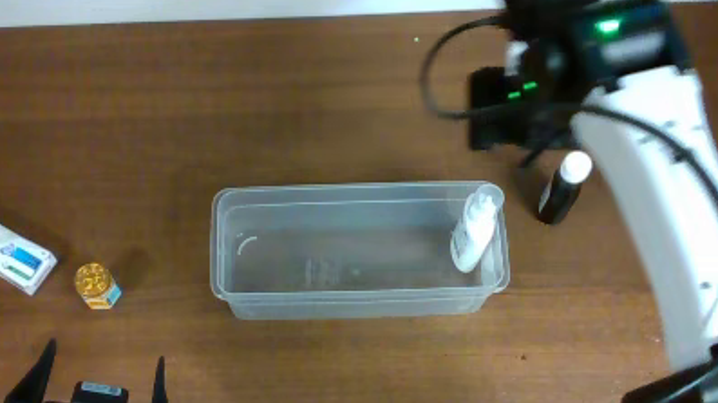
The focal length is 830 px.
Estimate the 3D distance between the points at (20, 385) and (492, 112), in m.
0.465
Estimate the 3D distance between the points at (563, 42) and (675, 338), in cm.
20.1
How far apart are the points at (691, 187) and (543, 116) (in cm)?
16.5
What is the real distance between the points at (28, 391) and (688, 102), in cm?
55.6
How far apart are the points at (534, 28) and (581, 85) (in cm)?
9.0
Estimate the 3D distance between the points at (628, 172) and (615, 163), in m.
0.014
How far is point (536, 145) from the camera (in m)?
0.705
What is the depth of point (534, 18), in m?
0.597
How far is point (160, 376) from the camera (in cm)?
75.1
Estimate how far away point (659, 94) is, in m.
0.503
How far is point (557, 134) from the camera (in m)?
0.697
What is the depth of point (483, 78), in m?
0.702
